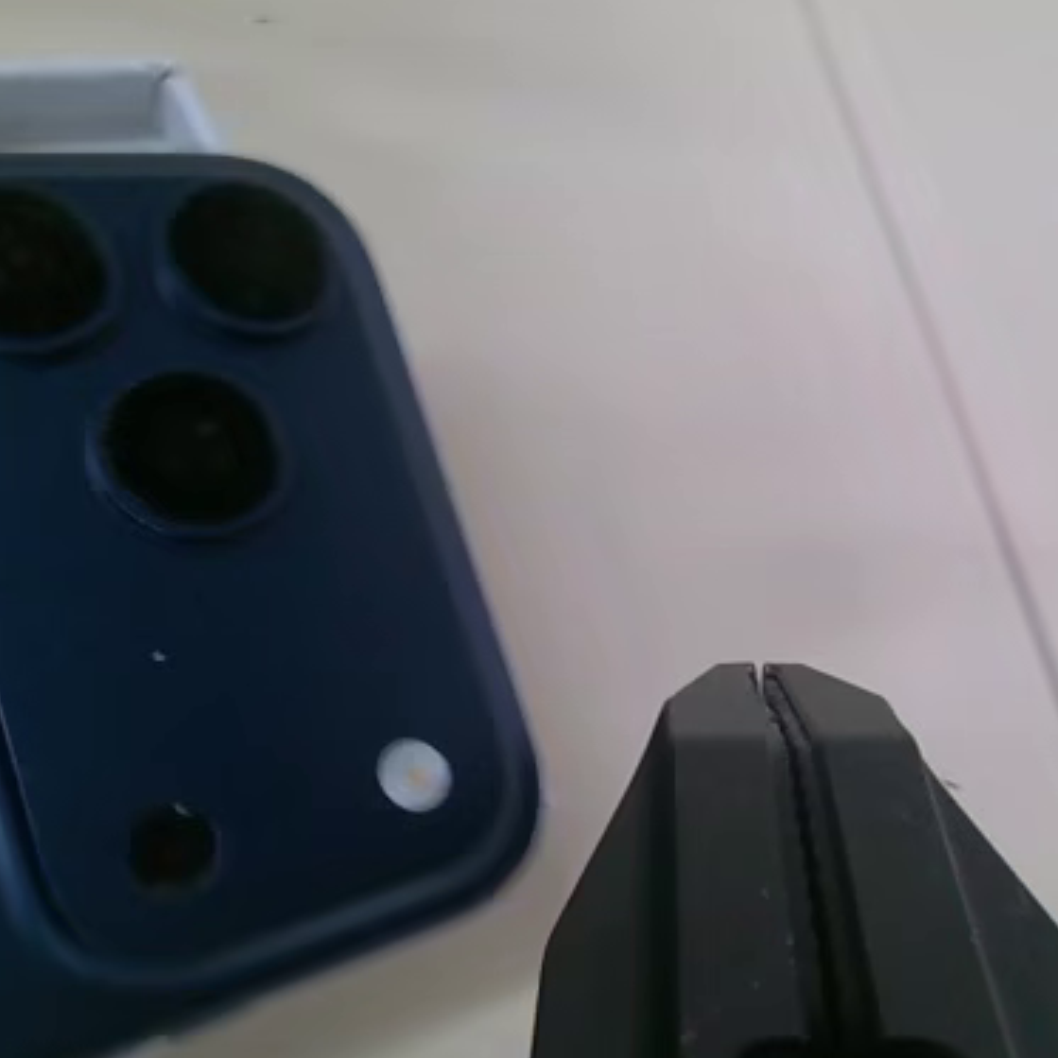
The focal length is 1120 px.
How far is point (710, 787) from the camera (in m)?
0.07
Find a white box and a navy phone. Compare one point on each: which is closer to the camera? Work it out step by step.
White box: pixel (103, 103), depth ≈ 12.5 cm
Navy phone: pixel (148, 727), depth ≈ 10.0 cm
Depths: 10.0 < 12.5
Closer: navy phone
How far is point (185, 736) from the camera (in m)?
0.10
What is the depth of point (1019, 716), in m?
0.20
